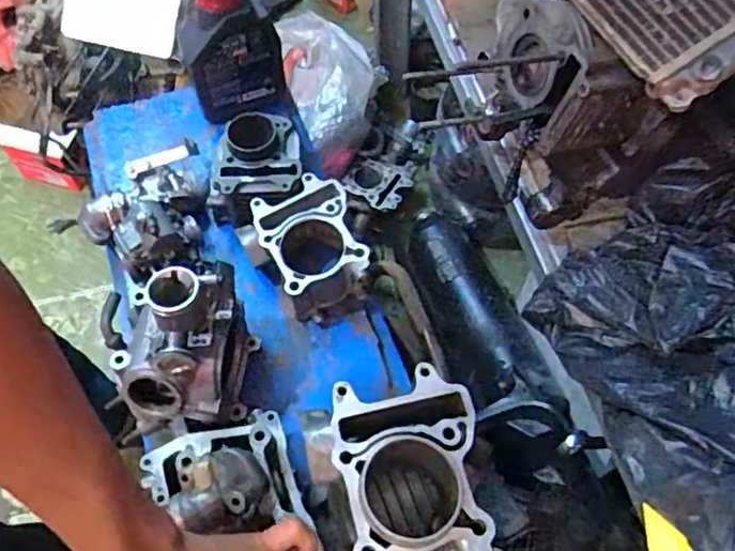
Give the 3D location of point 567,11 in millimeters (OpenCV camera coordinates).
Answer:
(172, -230, 561)

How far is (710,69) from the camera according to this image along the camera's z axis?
19.16 inches

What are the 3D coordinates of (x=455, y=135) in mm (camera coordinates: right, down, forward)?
(144, -234, 1069)

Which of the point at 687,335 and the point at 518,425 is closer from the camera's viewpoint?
the point at 687,335

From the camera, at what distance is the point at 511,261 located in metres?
1.24

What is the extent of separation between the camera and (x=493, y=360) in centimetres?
103.6

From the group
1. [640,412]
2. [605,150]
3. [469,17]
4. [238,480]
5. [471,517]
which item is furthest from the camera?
[469,17]

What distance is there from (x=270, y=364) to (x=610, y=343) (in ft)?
1.08

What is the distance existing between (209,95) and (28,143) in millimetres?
691

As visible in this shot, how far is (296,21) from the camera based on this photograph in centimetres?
128.9

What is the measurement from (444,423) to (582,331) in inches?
9.36

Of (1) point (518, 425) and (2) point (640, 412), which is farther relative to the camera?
(1) point (518, 425)

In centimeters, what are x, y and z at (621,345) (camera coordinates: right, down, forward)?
(23.3, 6.4, 61.6)

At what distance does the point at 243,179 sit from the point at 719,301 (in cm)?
46.3

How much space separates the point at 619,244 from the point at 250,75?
1.503 ft

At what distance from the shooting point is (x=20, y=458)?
1.139 feet

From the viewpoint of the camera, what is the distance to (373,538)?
1.392 feet

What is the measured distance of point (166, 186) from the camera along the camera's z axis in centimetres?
69.1

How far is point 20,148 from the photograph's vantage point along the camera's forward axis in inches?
49.19

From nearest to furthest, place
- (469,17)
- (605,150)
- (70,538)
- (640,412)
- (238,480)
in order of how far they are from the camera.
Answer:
(70,538)
(238,480)
(640,412)
(605,150)
(469,17)

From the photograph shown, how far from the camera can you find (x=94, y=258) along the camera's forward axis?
50.41 inches

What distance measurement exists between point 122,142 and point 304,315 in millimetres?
343

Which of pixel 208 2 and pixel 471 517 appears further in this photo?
pixel 208 2
